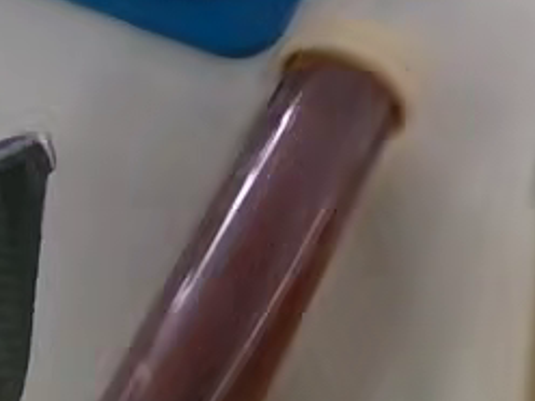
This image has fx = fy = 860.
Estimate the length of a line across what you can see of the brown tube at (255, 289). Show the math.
Real span ~ 2.6 cm
Endpoints: (184, 253), (303, 313)
Span in pixels = sqrt((303 - 184)**2 + (313 - 253)**2) = 133 px
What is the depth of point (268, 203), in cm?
16.9
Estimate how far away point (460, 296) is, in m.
0.185
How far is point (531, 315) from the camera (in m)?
0.185
